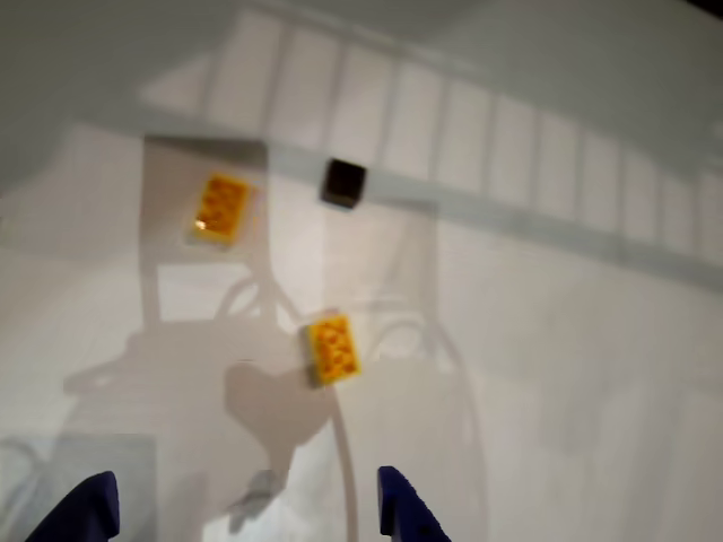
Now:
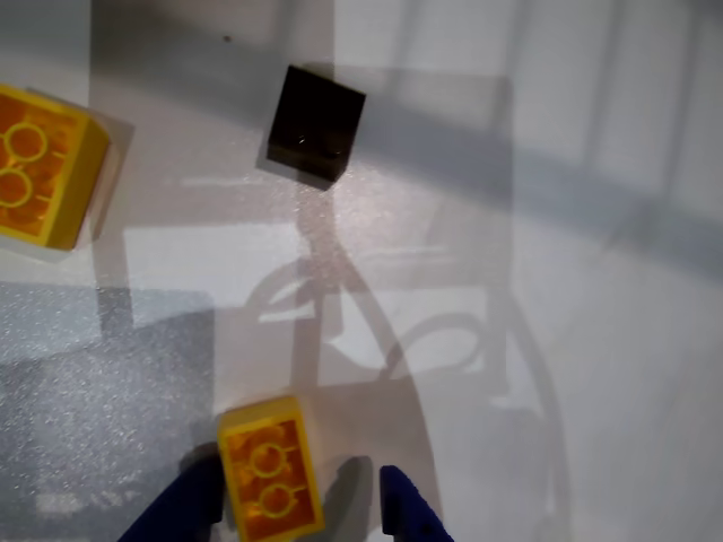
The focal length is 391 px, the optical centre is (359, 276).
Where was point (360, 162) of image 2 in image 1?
[369, 205]
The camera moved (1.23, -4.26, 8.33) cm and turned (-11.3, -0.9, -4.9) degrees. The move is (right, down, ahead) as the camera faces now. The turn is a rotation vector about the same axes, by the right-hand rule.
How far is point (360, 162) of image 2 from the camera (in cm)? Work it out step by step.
In image 1: (369, 205)
Lens distortion: small
With the camera's turn undone = (369, 205) rotated by (11.3, 0.9, 4.9) degrees = (386, 123)
Disparity in y = 123 - 162 = -39 px
Pixels from centre = 123 - 276 = -153 px
Depth = (focal length × move down - pixels from centre × move ahead) / disparity = (391 × (-4.26) - (-153) × 8.33) / (-39) = (-1665.66 - (-1274.49)) / (-39) = -391.17 / (-39) = 10.0 cm
